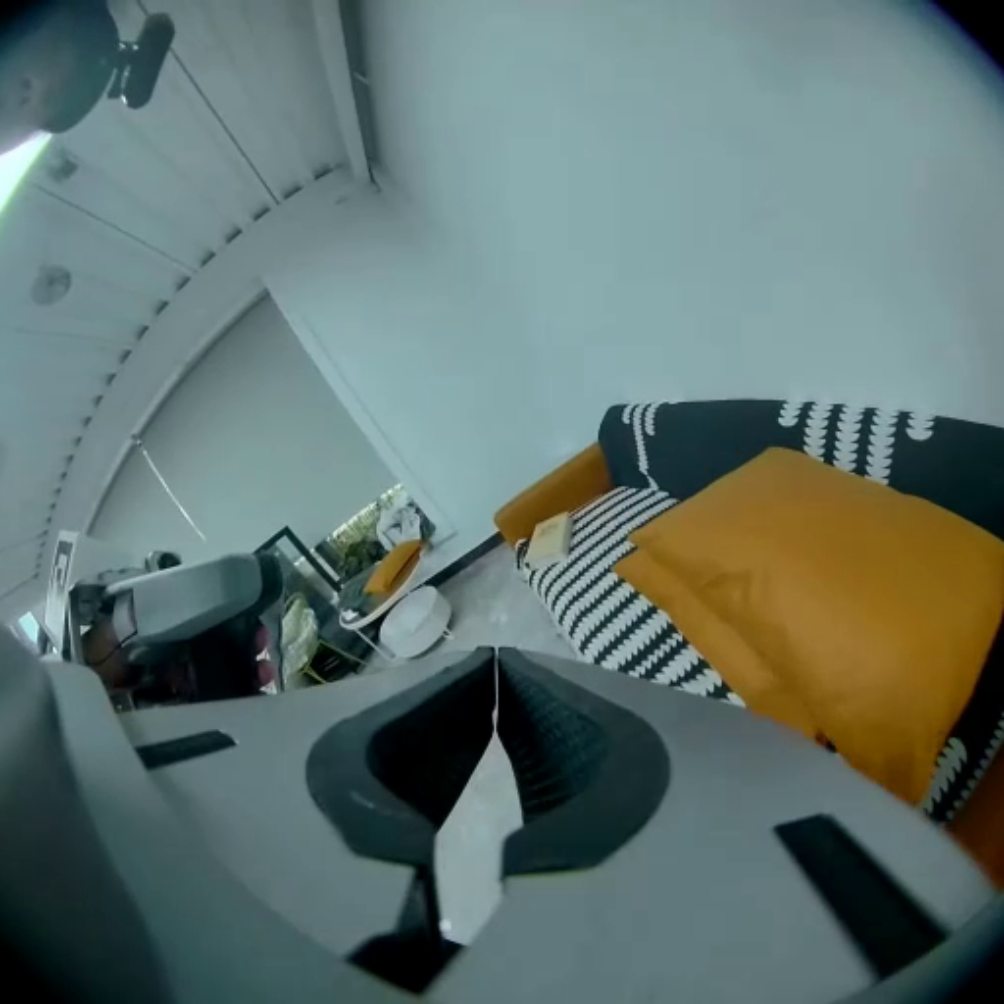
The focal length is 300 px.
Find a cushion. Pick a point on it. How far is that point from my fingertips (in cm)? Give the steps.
Where the fingertips would meet: at (477, 642), depth: about 10.7 cm
Cushion: at (397, 565), depth: about 141.0 cm
Forward = object depth - fingertip depth = 141.0 - 10.7 = 130.3 cm
Right of the fingertips: about -48.0 cm
Down from the fingertips: about 25.5 cm
Distance = sqrt(forward^2 + right^2 + down^2) = sqrt(130.3^2 + (-48.0)^2 + 25.5^2) = 141.2 cm
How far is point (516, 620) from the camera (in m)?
1.392
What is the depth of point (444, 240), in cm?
137.5
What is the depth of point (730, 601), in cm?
31.9
